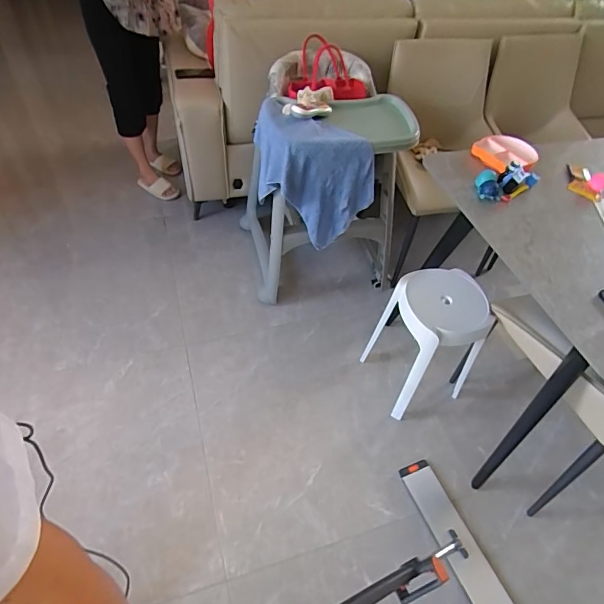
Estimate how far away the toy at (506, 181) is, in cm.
114.8
